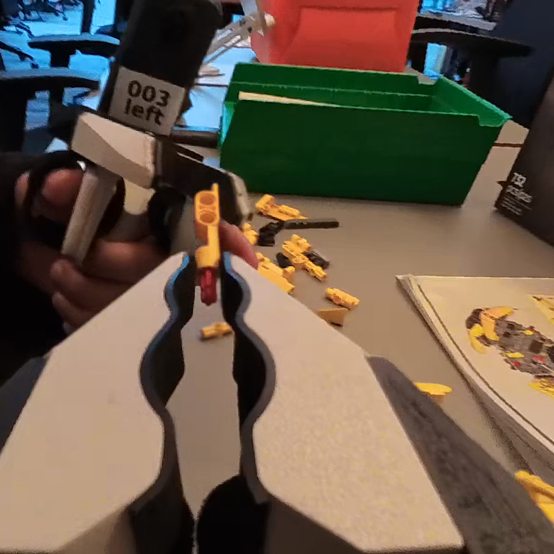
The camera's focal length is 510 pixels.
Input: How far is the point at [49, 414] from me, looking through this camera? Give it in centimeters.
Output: That's 7.8 centimeters.
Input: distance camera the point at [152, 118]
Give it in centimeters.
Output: It's 30.0 centimeters away.
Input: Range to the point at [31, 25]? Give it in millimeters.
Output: It's about 4696 millimeters away.
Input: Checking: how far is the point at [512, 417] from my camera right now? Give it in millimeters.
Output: 308 millimeters or so.
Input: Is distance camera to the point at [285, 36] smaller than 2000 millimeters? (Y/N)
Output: Y
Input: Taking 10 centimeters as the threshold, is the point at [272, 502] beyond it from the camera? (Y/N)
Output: N
